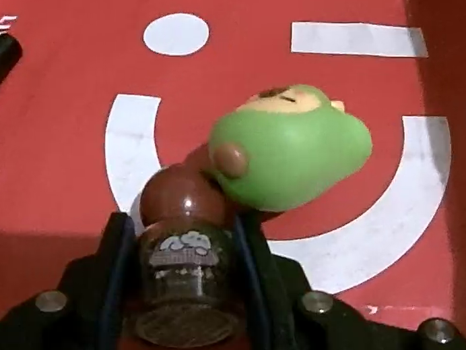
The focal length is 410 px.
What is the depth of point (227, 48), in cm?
18.8
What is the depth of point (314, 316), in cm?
7.3
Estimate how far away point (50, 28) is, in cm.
22.3
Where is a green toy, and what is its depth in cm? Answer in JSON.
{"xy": [290, 143], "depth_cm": 10.4}
